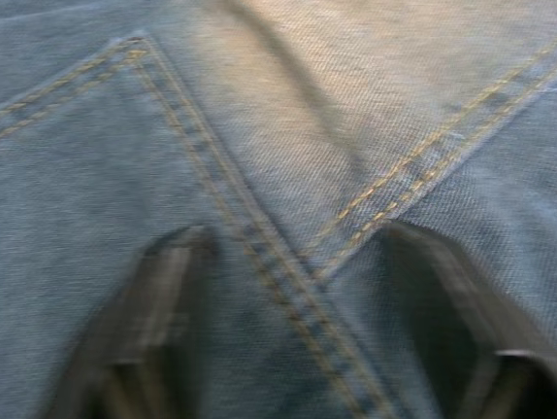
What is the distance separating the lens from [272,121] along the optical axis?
0.115 metres

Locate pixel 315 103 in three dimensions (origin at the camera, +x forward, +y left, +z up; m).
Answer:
(0.116, -0.011, 0.033)

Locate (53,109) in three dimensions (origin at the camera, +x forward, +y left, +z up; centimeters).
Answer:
(12.2, 7.4, 3.3)

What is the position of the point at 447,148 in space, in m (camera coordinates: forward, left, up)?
(0.110, -0.049, 0.018)

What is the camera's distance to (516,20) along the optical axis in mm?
132

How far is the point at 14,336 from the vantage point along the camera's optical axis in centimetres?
9.3

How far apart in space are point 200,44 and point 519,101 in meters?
0.105

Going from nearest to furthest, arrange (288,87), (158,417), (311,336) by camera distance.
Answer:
(158,417) < (311,336) < (288,87)

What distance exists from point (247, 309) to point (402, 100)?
7.7 cm

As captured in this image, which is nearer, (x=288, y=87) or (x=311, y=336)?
(x=311, y=336)

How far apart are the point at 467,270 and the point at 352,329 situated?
0.105 ft

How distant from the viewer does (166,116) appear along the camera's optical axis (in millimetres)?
118

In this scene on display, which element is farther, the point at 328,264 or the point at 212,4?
the point at 212,4

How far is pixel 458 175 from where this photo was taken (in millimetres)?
106

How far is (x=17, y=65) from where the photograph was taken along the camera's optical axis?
0.416 feet

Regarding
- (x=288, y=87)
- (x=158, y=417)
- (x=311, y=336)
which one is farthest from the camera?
(x=288, y=87)

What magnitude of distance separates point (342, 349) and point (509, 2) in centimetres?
13.5

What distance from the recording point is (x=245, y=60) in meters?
0.124

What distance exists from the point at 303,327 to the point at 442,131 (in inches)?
2.76

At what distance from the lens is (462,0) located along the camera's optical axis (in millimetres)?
134

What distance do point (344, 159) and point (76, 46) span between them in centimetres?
10.0

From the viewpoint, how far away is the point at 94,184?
0.360ft

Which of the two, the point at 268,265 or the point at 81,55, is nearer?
the point at 268,265
